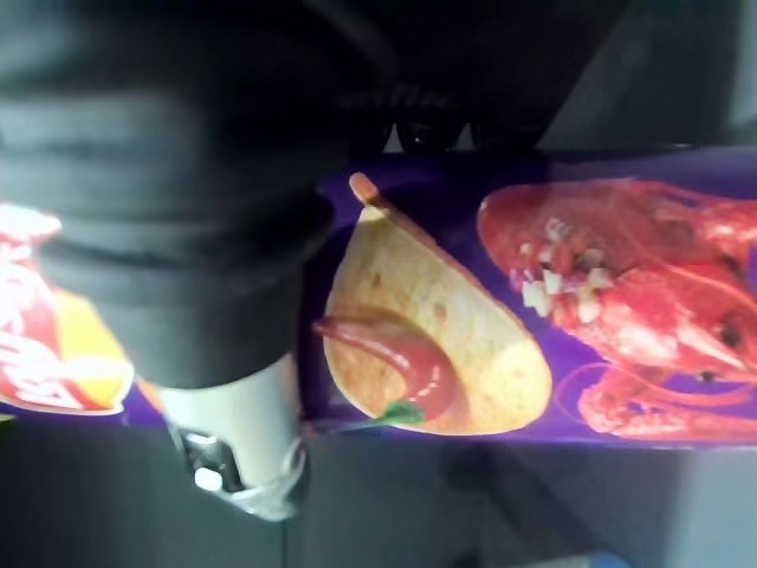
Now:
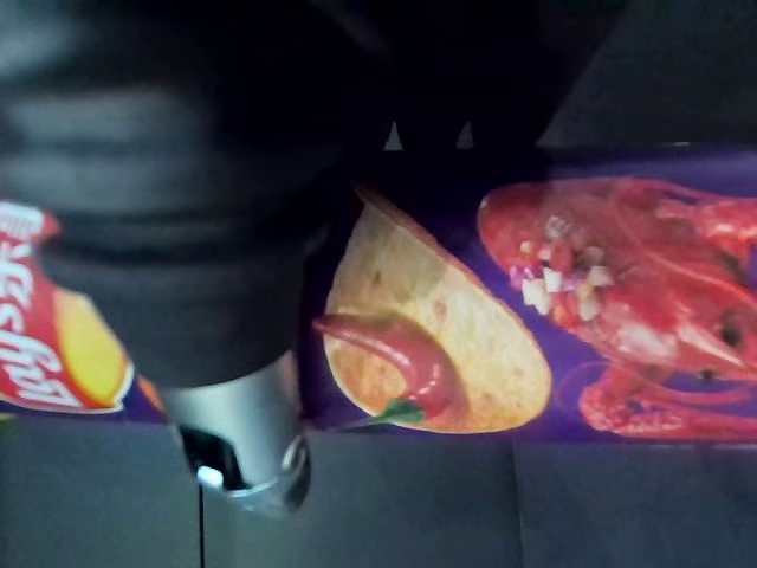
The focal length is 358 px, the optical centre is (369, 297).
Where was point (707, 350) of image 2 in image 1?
moved
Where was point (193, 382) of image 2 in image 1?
on the gripper
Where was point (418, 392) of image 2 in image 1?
moved
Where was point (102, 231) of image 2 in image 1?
on the gripper
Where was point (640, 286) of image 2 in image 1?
moved
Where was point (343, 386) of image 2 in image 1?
moved
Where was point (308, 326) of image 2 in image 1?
on the gripper
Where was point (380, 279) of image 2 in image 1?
moved
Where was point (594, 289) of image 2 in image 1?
moved
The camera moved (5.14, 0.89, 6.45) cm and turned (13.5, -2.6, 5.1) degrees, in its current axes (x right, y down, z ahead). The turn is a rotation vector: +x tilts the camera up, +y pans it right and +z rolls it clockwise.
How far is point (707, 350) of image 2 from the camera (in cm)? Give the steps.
Match in image 1: it moved, so can't triangulate
Depth ~ 6.9 cm
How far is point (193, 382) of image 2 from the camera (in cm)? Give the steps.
Match in image 1: it moves with the camera, so can't triangulate
Depth ~ 6.3 cm
